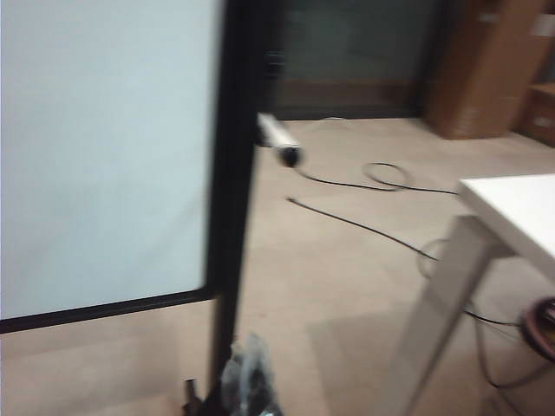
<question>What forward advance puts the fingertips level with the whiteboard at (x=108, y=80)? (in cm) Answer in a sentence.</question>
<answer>The along-axis distance from the fingertips to the whiteboard at (x=108, y=80) works out to 19.7 cm.</answer>
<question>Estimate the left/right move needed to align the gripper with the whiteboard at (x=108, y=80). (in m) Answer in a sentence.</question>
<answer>For the fingers to line up with the whiteboard at (x=108, y=80), the hand should shift 0.108 m left.</answer>
